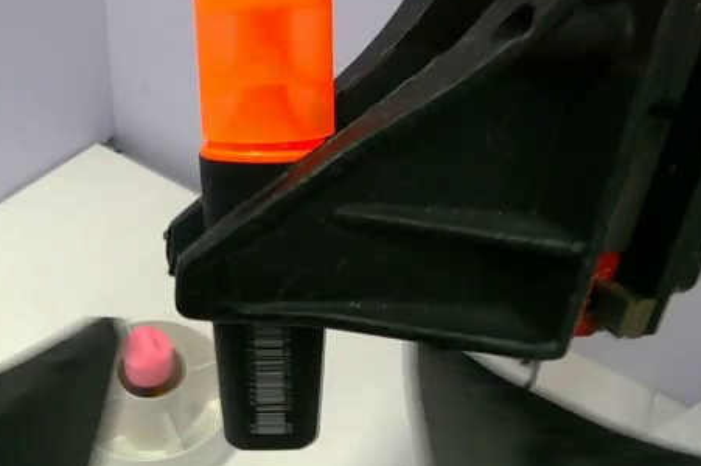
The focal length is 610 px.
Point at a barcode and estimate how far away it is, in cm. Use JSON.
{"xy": [268, 350], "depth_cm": 13.3}
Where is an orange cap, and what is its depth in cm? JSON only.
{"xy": [265, 22], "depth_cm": 11.0}
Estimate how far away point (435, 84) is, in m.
0.109
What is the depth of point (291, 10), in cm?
11.0
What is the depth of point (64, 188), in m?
0.853
